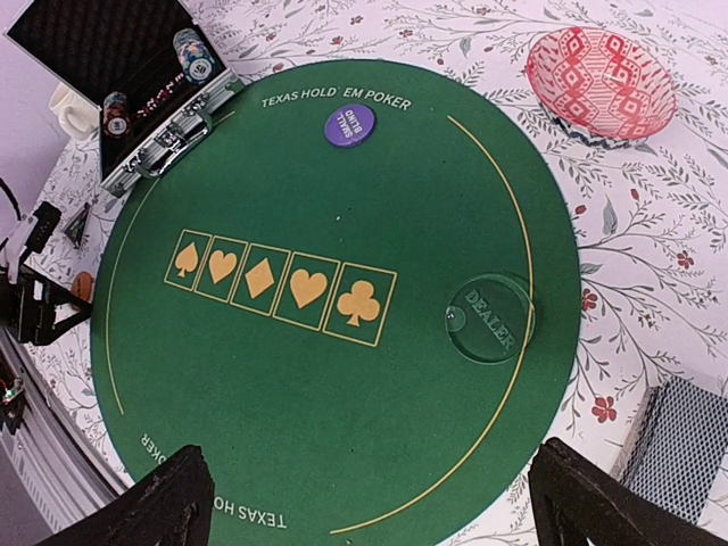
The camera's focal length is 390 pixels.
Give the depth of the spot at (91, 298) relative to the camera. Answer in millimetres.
379 millimeters
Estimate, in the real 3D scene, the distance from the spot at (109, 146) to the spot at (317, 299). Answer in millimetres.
382 millimeters
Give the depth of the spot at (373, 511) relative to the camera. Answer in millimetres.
232 millimeters
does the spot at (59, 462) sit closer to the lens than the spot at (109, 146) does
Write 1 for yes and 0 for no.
1
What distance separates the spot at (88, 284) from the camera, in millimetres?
389 millimeters
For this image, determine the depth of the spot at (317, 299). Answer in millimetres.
291 millimeters
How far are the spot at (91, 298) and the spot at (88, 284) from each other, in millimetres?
23 millimeters
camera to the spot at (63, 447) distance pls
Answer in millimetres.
335 millimeters
